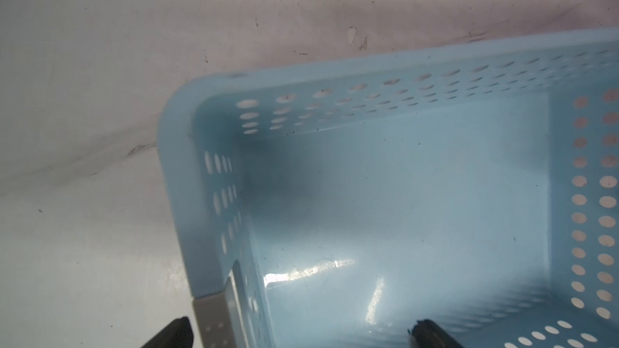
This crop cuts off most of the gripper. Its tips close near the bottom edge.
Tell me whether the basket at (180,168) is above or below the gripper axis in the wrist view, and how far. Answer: up: 6.4cm
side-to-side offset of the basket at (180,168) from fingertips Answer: left: 3.9cm
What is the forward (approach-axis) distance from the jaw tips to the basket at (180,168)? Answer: 0.6cm
